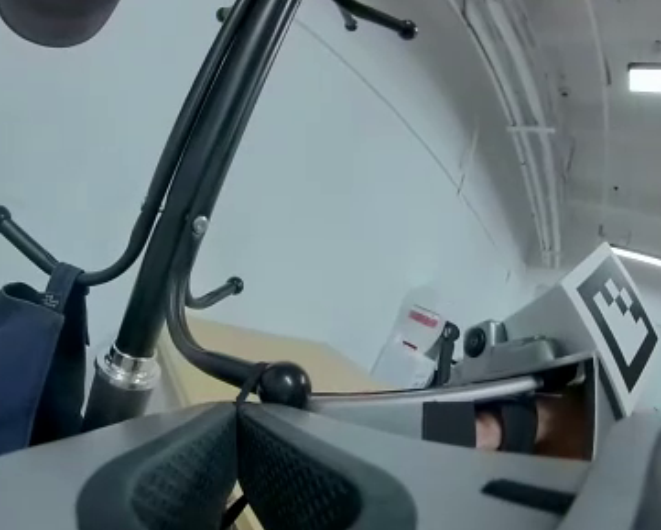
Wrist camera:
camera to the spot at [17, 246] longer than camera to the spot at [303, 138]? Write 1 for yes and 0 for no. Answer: 0
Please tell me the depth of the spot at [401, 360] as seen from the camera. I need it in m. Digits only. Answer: 2.0
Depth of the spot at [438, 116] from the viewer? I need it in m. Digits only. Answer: 2.0
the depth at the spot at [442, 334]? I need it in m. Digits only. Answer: 2.7
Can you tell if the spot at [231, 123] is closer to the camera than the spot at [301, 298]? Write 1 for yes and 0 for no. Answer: 1
